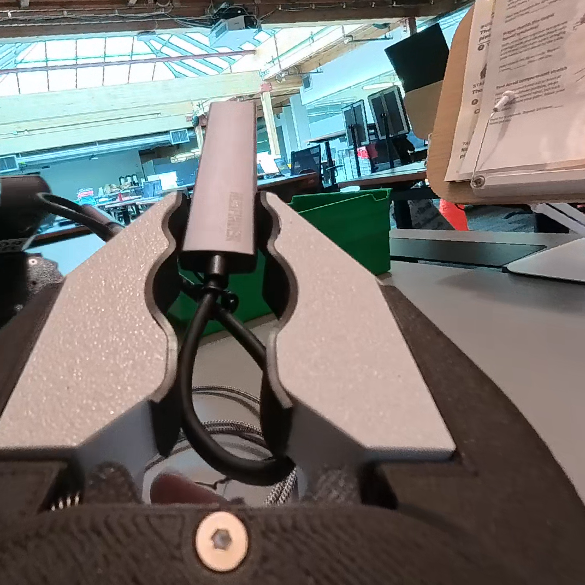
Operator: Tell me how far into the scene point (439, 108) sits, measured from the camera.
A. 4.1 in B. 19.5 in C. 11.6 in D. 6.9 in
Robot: B
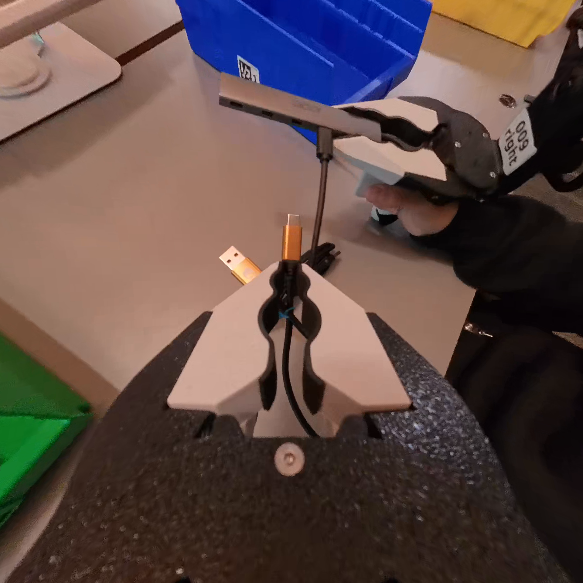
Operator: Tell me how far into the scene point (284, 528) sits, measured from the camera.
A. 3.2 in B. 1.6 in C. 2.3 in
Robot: B
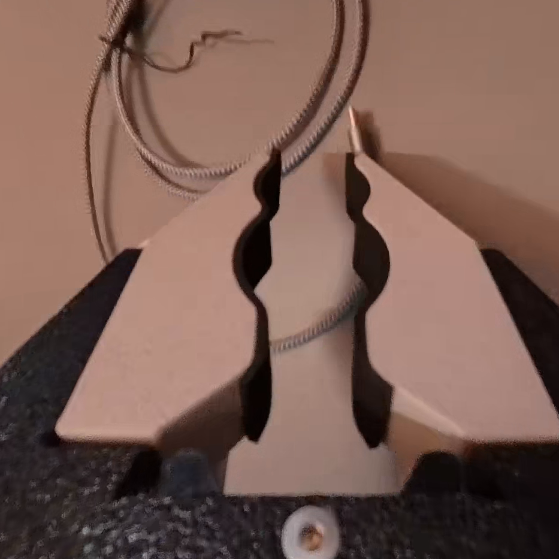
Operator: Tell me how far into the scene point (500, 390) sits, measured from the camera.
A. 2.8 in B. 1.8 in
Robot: A
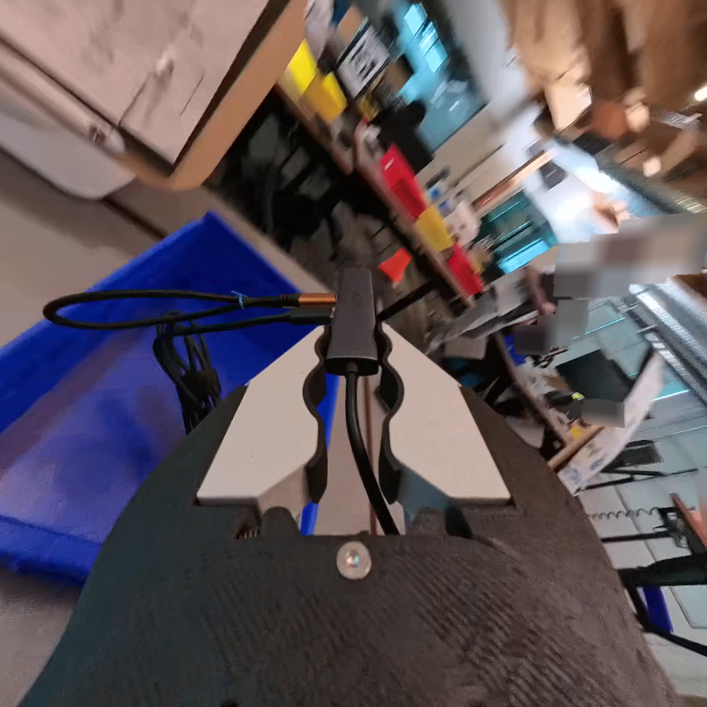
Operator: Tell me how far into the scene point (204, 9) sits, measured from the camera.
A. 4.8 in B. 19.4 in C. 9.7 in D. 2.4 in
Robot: C
